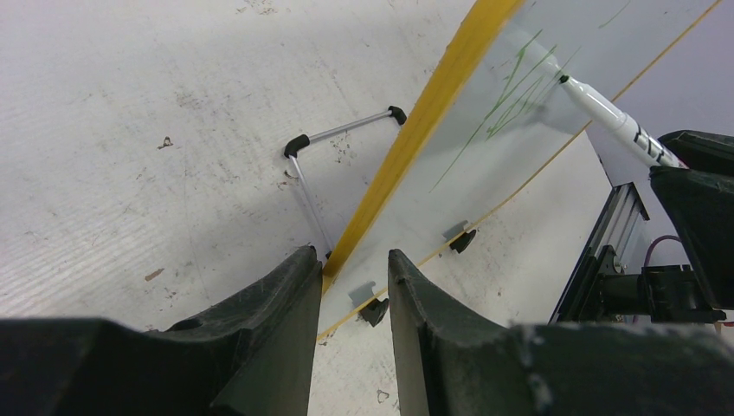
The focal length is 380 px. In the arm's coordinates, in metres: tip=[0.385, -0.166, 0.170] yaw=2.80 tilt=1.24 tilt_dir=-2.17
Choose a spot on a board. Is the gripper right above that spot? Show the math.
Board: pixel (495, 120)
Going straight down, the gripper lands at: (231, 281)
Gap right in the picture ≈ 0.041 m
Gap up in the picture ≈ 0.055 m
Picture right, in the arm's axes = (cos(yaw), sin(yaw)) = (cos(2.80), sin(2.80)) = (-0.942, 0.335)
Picture up, in the arm's axes = (-sin(yaw), cos(yaw)) = (-0.335, -0.942)
Move = gap right × picture right + gap up × picture up = 0.041 × (-0.942, 0.335) + 0.055 × (-0.335, -0.942) = (-0.057, -0.038) m
Goal = tip + move = (0.385, -0.166) + (-0.057, -0.038) = (0.328, -0.204) m
Distance to move = √((-0.057)² + (-0.038)²) = 0.069 m
Lined up (within 0.02 m)? 0.069 ≥ 0.02, so no
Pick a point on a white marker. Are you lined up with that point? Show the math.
White marker: pixel (589, 100)
Going straight down, the gripper lands at: (231, 281)
Gap right in the picture ≈ 0.066 m
Gap up in the picture ≈ 0.060 m
Picture right, in the arm's axes = (cos(yaw), sin(yaw)) = (cos(2.80), sin(2.80)) = (-0.942, 0.335)
Picture up, in the arm's axes = (-sin(yaw), cos(yaw)) = (-0.335, -0.942)
Move = gap right × picture right + gap up × picture up = 0.066 × (-0.942, 0.335) + 0.060 × (-0.335, -0.942) = (-0.082, -0.034) m
Goal = tip + move = (0.385, -0.166) + (-0.082, -0.034) = (0.303, -0.200) m
Distance to move = √((-0.082)² + (-0.034)²) = 0.089 m
Lined up (within 0.02 m)? 0.089 ≥ 0.02, so no
